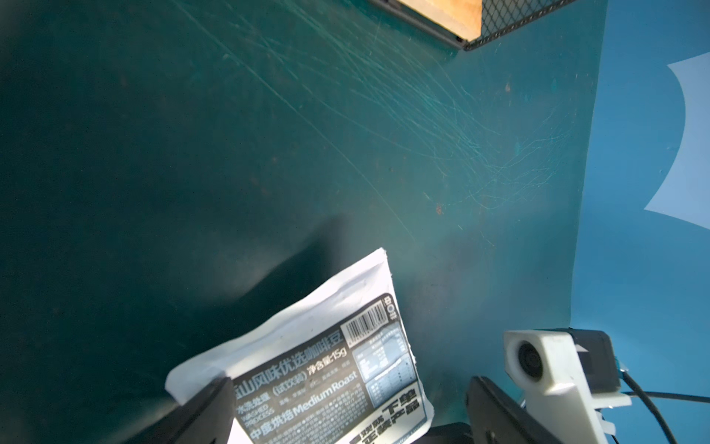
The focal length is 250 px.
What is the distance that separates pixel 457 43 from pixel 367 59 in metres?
0.078

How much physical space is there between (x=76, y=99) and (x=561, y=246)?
0.517 m

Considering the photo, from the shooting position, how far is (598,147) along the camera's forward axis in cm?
42.0

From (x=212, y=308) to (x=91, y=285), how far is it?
33 millimetres

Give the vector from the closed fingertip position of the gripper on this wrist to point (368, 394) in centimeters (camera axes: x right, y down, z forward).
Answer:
(0.8, 2.4, 2.8)

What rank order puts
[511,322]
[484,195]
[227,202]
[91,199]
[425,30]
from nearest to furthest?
[91,199]
[227,202]
[425,30]
[484,195]
[511,322]

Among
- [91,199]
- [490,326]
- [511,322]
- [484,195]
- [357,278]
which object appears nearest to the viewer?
[91,199]

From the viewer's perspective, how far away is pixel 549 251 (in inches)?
13.77

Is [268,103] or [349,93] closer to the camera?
[268,103]

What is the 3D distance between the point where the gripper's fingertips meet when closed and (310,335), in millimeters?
22

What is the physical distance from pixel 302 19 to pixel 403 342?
0.466 feet

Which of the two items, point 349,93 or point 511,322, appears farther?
point 511,322

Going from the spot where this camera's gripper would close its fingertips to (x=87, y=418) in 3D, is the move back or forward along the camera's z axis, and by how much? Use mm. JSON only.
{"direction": "back", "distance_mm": 22}

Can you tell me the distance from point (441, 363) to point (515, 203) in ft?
0.540

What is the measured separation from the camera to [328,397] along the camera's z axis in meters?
0.112

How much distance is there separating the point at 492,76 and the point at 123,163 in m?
0.229

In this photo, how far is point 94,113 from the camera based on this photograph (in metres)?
0.066

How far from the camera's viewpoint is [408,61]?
0.437 feet

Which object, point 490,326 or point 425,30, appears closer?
point 425,30

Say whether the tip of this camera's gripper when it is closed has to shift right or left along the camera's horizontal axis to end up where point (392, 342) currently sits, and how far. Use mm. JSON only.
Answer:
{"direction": "right", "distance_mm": 21}

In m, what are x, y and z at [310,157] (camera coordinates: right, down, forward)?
(-0.017, -0.031, 0.106)

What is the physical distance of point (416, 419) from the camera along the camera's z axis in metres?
0.143

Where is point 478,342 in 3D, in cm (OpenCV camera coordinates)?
(12.3, 9.7, 23.9)

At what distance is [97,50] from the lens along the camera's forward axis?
0.212 ft

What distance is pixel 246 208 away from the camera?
0.093 meters

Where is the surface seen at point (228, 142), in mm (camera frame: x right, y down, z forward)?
(-43, -30, 86)

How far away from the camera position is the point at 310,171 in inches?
4.20
